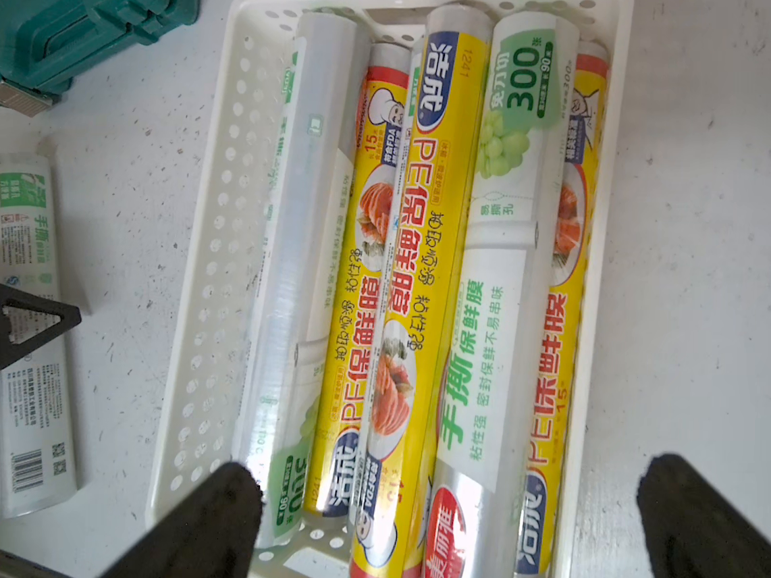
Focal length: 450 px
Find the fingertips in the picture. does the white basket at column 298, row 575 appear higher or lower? lower
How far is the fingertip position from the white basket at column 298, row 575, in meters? 0.241
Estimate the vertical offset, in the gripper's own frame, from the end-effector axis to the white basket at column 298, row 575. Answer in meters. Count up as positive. -0.205
